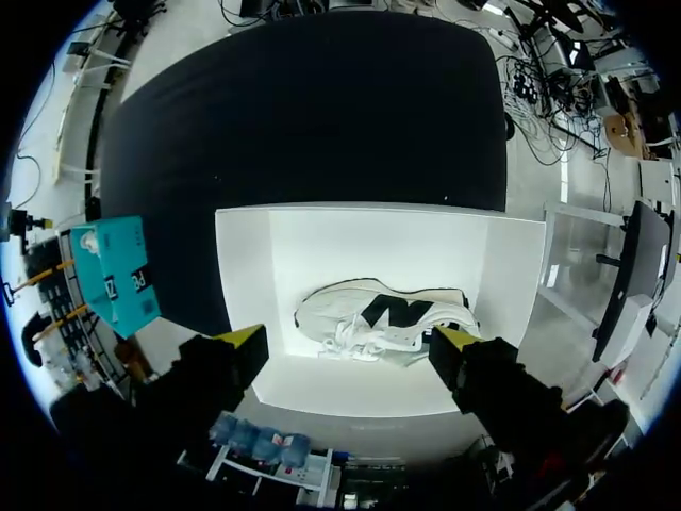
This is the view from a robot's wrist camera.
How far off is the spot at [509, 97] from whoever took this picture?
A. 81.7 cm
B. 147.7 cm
A.
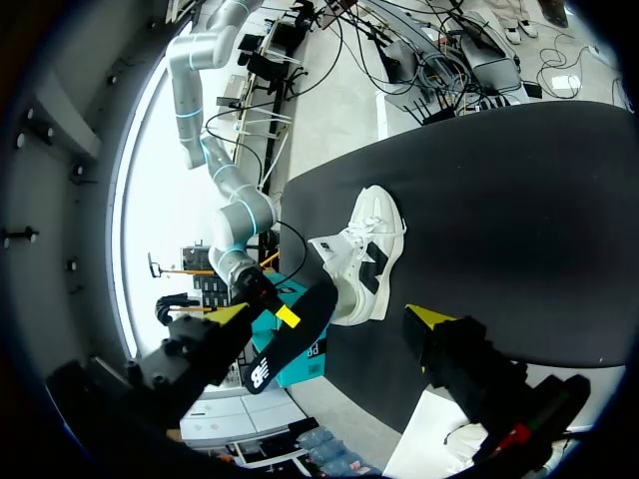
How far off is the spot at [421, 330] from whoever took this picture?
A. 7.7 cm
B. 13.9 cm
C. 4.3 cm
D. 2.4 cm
A.
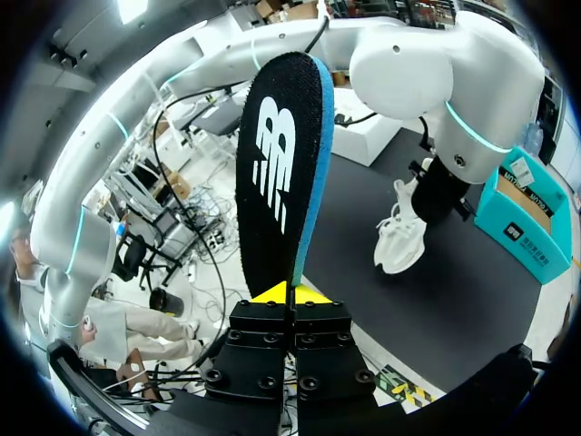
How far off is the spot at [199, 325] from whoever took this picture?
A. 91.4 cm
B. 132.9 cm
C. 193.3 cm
B.
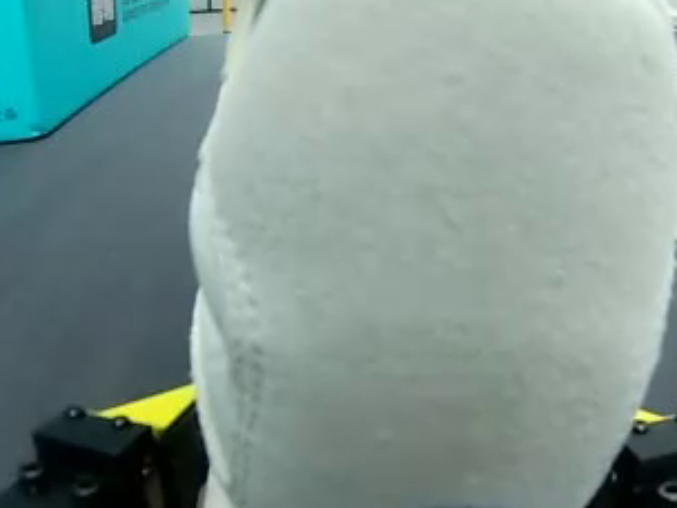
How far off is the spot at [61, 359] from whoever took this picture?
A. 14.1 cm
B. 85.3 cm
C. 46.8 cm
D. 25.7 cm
A.
